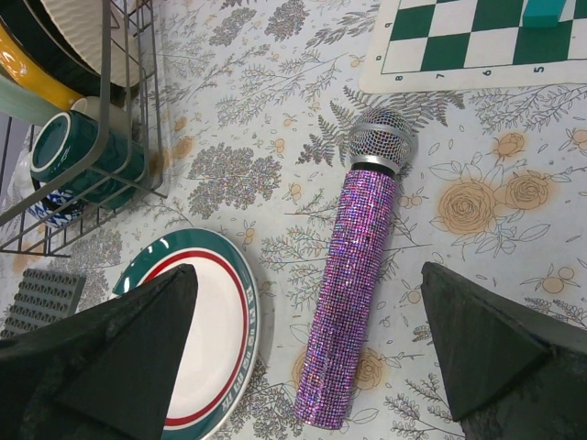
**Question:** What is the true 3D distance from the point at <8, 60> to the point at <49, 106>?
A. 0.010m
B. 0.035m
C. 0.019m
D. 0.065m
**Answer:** D

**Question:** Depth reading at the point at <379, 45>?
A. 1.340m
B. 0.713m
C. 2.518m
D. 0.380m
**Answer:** D

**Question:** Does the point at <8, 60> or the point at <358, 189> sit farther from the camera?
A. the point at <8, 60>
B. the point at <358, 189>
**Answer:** A

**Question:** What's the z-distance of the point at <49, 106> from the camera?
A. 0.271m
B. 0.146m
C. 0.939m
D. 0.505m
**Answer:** D

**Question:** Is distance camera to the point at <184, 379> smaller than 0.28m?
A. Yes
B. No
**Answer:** B

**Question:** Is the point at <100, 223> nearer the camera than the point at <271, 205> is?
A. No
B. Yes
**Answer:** A

